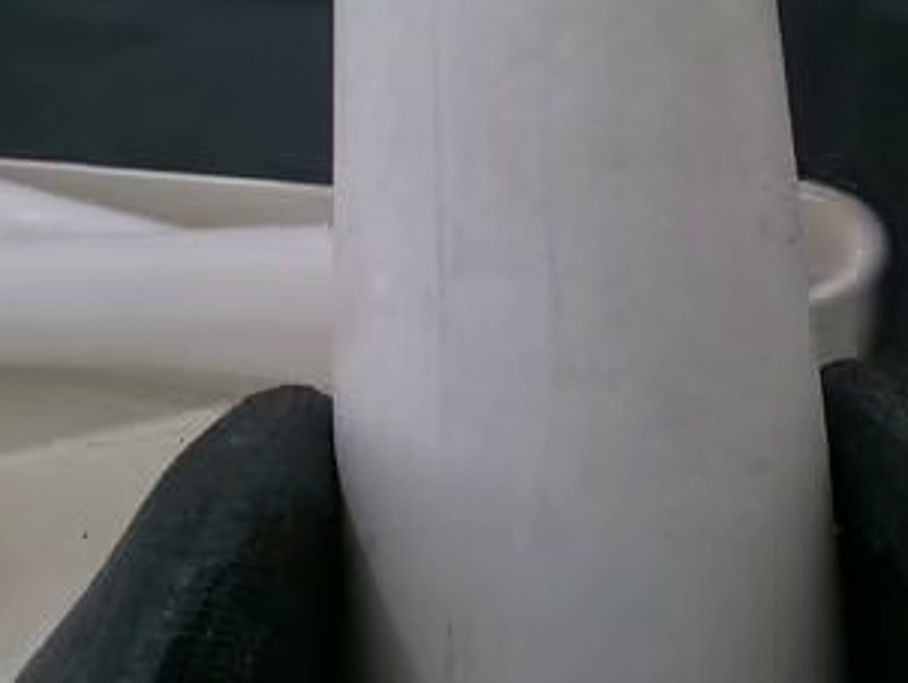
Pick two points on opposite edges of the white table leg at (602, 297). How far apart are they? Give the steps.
True span ≈ 3.2 cm
Edge pixels: (341, 297), (804, 297)
Apparent span = 804 − 341 = 463 px
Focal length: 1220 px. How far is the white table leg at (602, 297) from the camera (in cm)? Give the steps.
Depth = focal length × true span ÷ apparent span = 1220 × 3.2 ÷ 463 = 8.4 cm
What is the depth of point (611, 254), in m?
0.08
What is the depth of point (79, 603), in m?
0.07
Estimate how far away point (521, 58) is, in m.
0.08
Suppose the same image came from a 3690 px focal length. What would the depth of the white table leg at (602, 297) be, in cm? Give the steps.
Depth = focal length × true span ÷ apparent span = 3690 × 3.2 ÷ 463 = 25.5 cm
